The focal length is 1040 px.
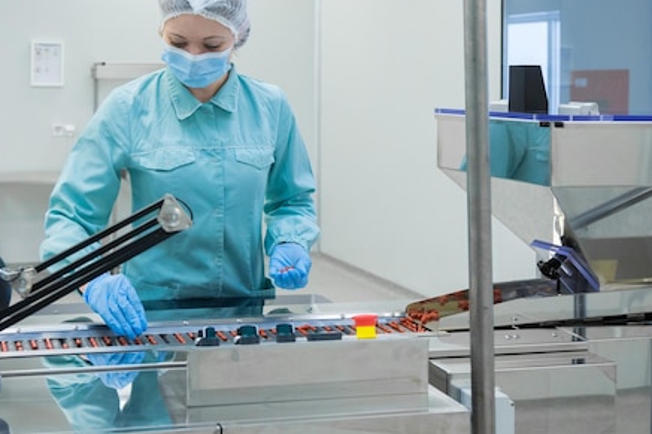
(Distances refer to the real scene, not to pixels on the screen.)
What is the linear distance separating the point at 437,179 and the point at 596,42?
1.40m

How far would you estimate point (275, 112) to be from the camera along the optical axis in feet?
7.29

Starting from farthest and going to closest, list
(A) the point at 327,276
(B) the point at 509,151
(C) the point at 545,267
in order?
(A) the point at 327,276 → (C) the point at 545,267 → (B) the point at 509,151

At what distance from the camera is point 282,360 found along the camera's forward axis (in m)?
1.21

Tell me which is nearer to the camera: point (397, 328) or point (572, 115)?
point (572, 115)

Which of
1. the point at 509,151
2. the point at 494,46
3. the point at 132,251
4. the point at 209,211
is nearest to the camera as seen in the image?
the point at 132,251

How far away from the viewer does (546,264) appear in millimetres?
1678

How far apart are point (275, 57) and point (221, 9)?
5144 mm

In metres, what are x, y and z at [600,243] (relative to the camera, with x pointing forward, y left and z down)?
(1.55, -0.41, 0.04)

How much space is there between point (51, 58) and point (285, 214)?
4829mm

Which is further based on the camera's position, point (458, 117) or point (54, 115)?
point (54, 115)

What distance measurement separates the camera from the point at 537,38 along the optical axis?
454 cm

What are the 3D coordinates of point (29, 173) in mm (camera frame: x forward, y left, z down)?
(6637, 1899, -277)

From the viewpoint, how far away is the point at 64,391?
1256 millimetres

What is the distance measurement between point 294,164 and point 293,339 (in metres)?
1.03

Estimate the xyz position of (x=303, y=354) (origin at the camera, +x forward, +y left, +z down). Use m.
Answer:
(1.21, 0.03, 0.16)

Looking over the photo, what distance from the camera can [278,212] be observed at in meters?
2.29

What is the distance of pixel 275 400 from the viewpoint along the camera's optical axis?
1209 millimetres

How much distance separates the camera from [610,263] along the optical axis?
1.62 meters

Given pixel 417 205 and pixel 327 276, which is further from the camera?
pixel 327 276

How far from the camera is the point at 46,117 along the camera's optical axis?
671cm

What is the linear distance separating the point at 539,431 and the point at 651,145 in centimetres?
41

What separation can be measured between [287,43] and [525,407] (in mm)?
6065
